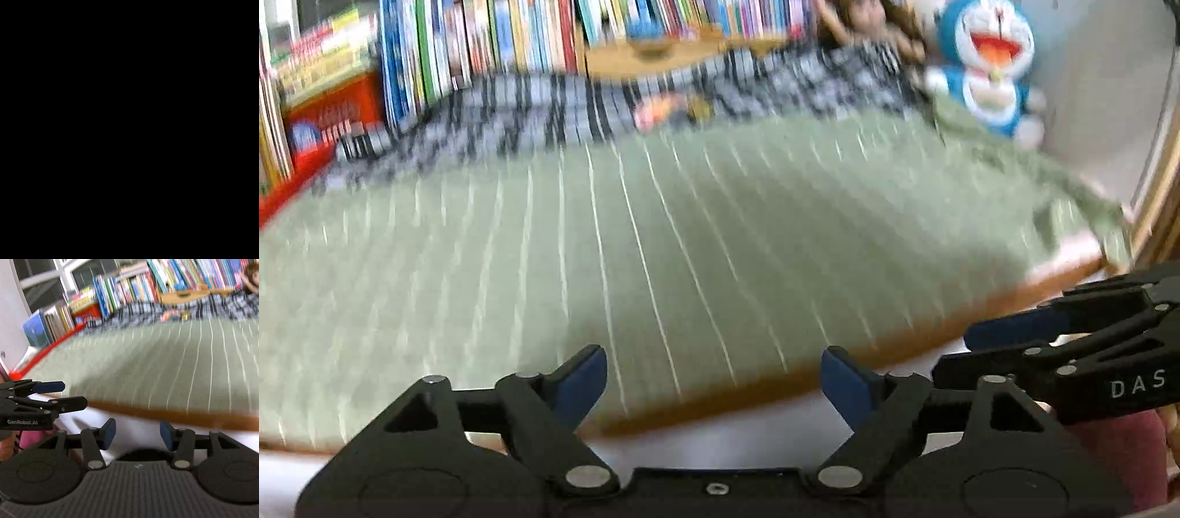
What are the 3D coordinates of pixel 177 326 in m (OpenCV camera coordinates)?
(0.144, -0.191, 0.410)

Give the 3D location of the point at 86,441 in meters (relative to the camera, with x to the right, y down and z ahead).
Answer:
(-0.024, 0.029, 0.077)

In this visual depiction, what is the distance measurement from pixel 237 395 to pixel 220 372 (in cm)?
5.9

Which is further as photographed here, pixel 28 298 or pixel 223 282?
pixel 28 298

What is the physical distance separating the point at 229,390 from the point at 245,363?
88 millimetres

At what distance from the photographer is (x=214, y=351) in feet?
0.859

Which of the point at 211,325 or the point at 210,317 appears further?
the point at 210,317

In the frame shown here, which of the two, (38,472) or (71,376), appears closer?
(38,472)

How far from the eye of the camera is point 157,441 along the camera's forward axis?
1.268 ft

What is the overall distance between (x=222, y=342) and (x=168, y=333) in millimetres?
157

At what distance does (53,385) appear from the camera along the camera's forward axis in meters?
0.239

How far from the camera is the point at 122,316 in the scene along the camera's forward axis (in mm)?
746

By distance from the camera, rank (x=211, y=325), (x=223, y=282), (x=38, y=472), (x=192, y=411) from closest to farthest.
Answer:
(x=38, y=472)
(x=192, y=411)
(x=211, y=325)
(x=223, y=282)

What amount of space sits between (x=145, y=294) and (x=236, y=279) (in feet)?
1.594

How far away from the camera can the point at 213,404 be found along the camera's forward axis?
0.174 metres

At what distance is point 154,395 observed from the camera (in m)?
0.225

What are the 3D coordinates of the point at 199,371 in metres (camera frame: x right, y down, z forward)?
(0.118, -0.029, 0.232)

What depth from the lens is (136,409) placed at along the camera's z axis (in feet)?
0.757

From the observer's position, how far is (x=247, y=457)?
0.047 m

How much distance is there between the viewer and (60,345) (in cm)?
66.8

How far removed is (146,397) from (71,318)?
0.881 m

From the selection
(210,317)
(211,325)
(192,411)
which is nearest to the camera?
(192,411)

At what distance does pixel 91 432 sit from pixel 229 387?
0.196m
